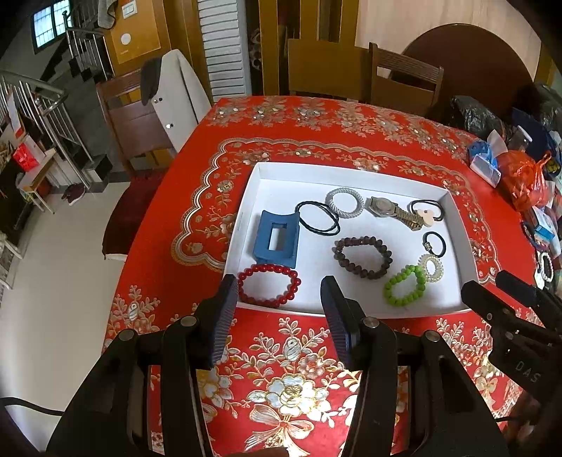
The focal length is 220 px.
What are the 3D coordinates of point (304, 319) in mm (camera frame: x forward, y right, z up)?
(224, 29, -98)

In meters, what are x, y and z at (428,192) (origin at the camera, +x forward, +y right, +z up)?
(0.301, 0.256, 0.065)

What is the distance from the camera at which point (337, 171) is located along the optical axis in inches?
12.18

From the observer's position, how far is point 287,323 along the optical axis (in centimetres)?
22.1

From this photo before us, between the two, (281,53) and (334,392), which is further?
(281,53)

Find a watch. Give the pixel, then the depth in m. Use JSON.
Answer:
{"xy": [393, 210], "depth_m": 0.283}

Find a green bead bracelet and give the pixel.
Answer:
[404,290]

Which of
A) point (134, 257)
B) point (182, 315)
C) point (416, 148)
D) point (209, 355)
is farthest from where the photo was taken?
point (416, 148)

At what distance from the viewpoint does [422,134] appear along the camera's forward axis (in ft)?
1.463

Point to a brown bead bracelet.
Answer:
(363,257)

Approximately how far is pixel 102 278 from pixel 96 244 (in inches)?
12.00

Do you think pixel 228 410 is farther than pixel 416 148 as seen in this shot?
No

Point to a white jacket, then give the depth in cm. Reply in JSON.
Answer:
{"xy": [176, 95], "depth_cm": 62.7}

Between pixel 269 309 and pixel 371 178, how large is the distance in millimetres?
244

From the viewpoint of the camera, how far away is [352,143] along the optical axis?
39.8 centimetres

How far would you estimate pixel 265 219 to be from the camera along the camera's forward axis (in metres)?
0.261

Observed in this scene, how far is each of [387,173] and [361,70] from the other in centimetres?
71.0

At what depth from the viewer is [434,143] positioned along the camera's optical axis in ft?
1.407

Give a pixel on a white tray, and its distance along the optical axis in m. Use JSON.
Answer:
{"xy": [452, 210], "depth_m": 0.276}

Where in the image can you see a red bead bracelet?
(268,290)

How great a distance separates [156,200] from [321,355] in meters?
0.336

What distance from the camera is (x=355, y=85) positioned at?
76.9 centimetres

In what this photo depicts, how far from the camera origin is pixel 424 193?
306 mm
